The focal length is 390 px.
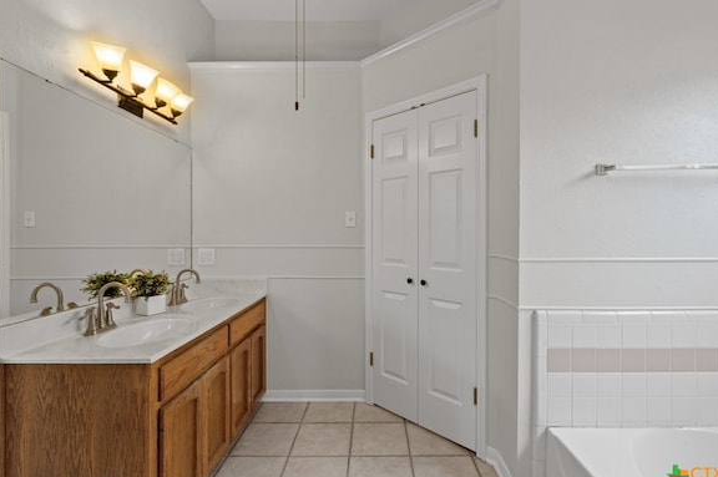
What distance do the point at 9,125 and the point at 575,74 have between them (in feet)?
7.64

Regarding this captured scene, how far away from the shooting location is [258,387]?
8.94 ft

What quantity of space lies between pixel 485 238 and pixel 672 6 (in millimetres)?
1348

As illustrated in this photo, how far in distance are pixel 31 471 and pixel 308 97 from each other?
251cm

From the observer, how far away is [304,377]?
9.62ft

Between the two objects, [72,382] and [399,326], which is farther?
[399,326]

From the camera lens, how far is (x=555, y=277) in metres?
1.78

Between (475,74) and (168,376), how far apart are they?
2121mm

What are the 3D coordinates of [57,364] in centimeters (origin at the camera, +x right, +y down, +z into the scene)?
(-106, 44, 142)

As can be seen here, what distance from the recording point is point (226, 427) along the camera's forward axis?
2.08 metres

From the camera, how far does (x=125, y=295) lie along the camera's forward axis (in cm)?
203

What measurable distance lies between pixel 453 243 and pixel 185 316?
1.54m

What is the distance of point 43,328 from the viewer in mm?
1606

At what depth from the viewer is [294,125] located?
2.91 metres

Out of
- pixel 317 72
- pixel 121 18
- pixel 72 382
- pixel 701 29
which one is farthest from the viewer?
pixel 317 72

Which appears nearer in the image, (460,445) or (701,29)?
(701,29)

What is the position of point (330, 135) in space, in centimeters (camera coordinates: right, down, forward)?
(-21, -77, 289)

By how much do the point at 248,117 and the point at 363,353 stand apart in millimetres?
1948

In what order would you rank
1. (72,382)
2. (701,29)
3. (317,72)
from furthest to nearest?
(317,72)
(701,29)
(72,382)

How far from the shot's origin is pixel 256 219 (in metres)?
2.94

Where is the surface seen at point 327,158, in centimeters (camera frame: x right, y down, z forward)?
(-23, -59, 290)

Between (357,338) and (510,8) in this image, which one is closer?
(510,8)

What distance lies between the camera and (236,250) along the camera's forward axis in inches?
116
